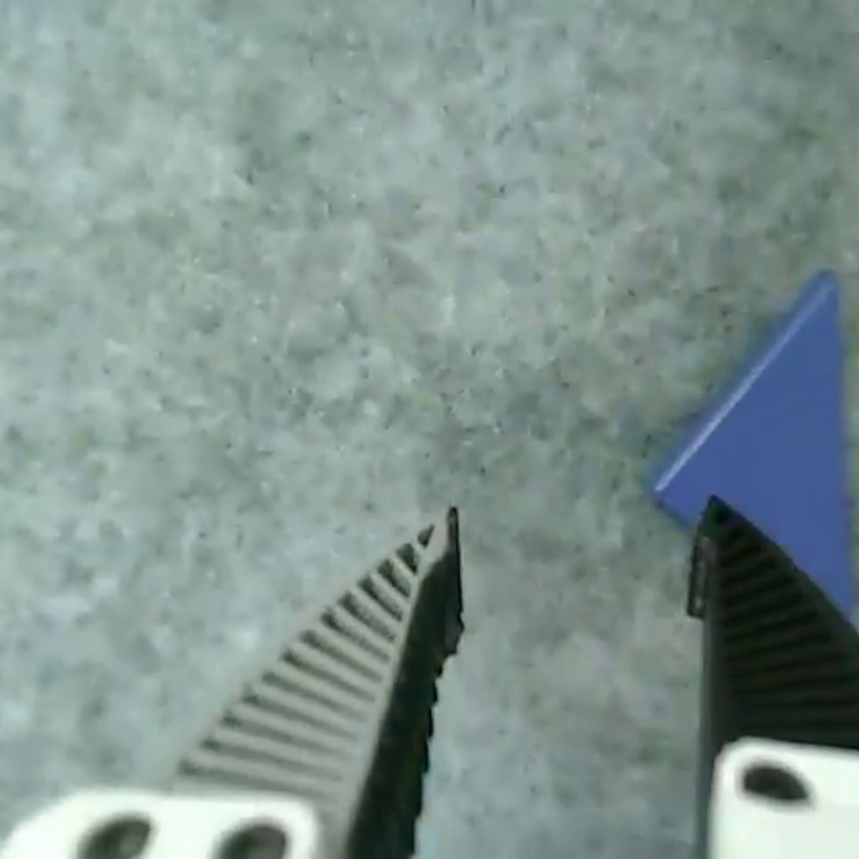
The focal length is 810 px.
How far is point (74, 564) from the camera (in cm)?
13.3
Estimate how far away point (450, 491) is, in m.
0.140
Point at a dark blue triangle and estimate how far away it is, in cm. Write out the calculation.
Position in the image: (782, 430)
Opposite edges: (667, 452), (844, 443)
Size in the image = √((844 - 667)² + (452 - 443)²) = 177 px
True size ≈ 3.0 cm
Distance from the camera = focal length · true size / size in the image = 810 · 3.0 / 177 = 13.7 cm
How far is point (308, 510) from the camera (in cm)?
13.7
